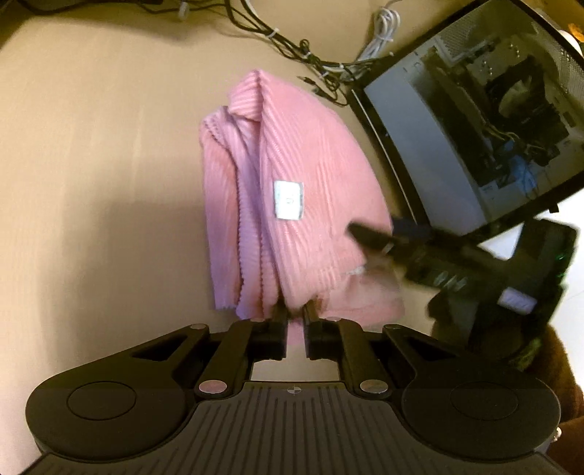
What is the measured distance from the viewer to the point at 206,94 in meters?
0.218

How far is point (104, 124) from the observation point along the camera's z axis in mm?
139

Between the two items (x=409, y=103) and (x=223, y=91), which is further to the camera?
(x=409, y=103)

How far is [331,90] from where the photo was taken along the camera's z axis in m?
0.433

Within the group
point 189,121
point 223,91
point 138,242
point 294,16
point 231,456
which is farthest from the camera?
point 294,16

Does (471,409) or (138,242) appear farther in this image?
(138,242)

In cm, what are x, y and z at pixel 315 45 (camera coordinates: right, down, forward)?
(4.1, -37.2, 40.4)

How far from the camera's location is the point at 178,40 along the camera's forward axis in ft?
0.725

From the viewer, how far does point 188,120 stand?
19.1 centimetres

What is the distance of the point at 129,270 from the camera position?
12.6 cm

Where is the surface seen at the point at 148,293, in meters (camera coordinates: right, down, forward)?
(-0.074, 0.022, 0.129)

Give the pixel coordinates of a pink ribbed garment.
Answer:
[299,205]

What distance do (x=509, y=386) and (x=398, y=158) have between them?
0.429 meters

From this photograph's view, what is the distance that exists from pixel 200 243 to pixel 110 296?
0.064 meters

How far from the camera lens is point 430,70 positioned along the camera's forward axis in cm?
36.0

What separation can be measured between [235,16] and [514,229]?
1.636 ft

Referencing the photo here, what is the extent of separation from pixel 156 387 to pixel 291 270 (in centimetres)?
8.8

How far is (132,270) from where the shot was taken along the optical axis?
0.127m
